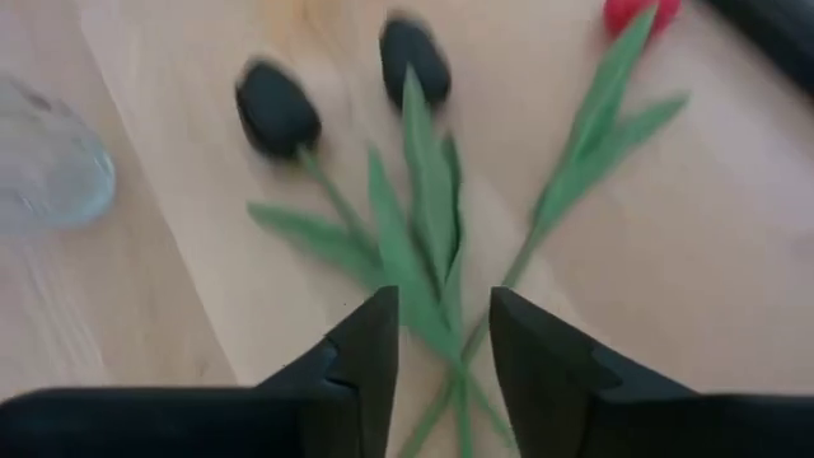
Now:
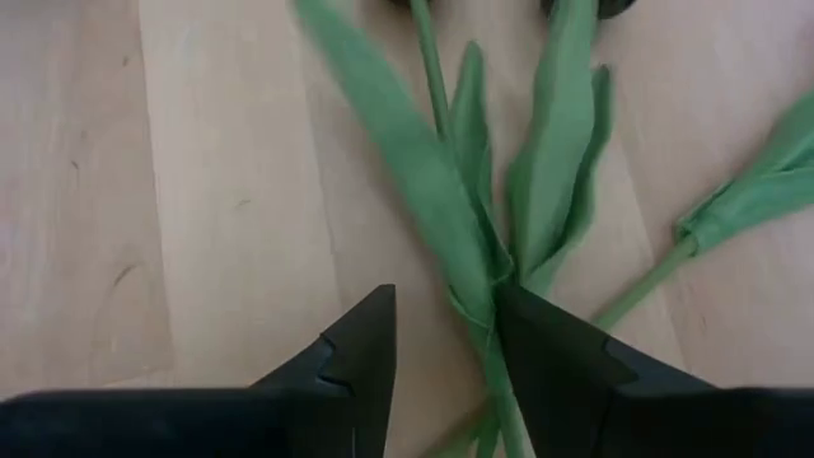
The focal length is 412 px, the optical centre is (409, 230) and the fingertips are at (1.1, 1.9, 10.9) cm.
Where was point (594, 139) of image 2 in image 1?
[456, 180]
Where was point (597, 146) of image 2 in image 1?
[457, 187]
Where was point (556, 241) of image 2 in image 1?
[454, 251]
